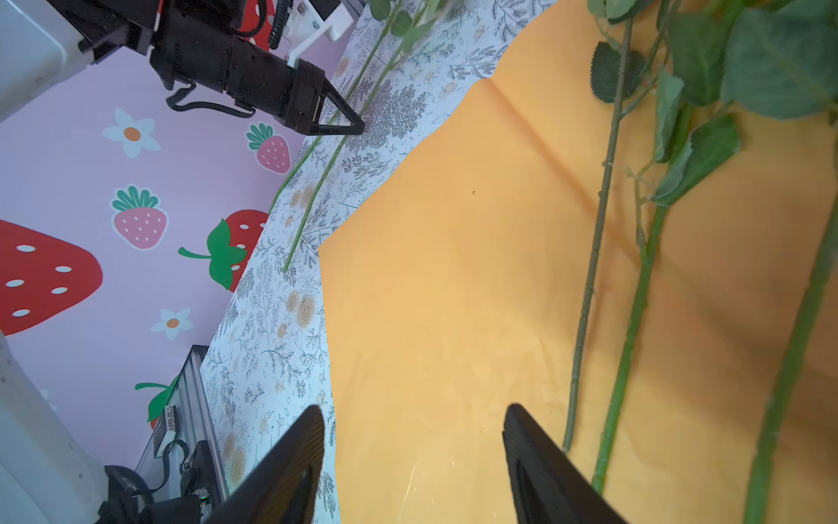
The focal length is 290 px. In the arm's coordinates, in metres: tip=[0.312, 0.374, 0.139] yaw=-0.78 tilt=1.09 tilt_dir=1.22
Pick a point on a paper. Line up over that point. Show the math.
Paper: pixel (431, 295)
Where the gripper would land: (534, 418)
Offset right in the image: about -0.070 m
Offset up in the image: about 0.091 m
Image right, in the arm's axes = (cos(yaw), sin(yaw)) = (cos(-0.78), sin(-0.78)) = (0.711, -0.703)
Image up, in the arm's axes = (-sin(yaw), cos(yaw)) = (0.703, 0.711)
Move = offset right * image right + offset up * image up = -0.070 * (0.711, -0.703) + 0.091 * (0.703, 0.711) = (0.014, 0.114) m
New position = tip + move = (0.312, 0.374) + (0.014, 0.114) = (0.326, 0.488) m
Length of the move = sqrt(0.014^2 + 0.114^2) = 0.115 m
Lined up to begin with (within 0.02 m)? 0.115 >= 0.02, so no
